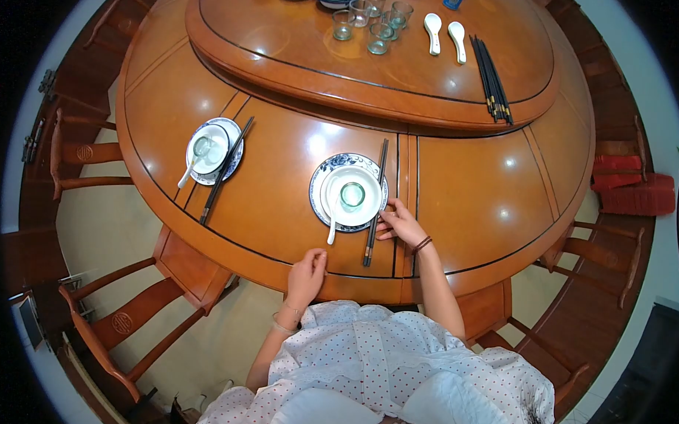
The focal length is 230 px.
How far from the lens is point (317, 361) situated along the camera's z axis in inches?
8.10

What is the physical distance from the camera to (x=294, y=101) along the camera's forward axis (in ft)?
1.496

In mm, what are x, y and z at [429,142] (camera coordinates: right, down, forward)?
(209, -166, 486)

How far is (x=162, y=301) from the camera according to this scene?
689mm

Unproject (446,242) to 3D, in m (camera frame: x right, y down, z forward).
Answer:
(0.254, 0.071, 0.492)

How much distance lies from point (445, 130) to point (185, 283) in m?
1.133

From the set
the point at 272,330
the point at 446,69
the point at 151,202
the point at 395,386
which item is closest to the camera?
the point at 395,386

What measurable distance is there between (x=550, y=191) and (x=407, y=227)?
22.24 inches

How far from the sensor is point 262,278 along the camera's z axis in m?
0.492

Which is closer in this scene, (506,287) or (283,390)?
(283,390)

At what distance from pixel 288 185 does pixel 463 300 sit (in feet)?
2.909

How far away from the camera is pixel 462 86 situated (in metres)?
0.416

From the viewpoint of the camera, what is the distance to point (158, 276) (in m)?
0.774

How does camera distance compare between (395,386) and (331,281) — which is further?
(331,281)

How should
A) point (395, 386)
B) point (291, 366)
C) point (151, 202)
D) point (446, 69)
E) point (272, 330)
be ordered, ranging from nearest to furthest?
point (395, 386) → point (291, 366) → point (272, 330) → point (446, 69) → point (151, 202)

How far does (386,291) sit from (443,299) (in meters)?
0.158

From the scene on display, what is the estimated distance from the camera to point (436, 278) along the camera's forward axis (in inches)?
14.41

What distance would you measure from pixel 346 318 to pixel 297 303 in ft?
0.318

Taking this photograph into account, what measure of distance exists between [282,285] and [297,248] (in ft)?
0.333

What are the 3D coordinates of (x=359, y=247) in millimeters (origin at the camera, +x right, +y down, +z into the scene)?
(43, 78, 488)

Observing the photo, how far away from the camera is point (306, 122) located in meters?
0.485

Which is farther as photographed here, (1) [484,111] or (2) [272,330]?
(1) [484,111]

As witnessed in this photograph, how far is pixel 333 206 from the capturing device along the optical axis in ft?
1.446
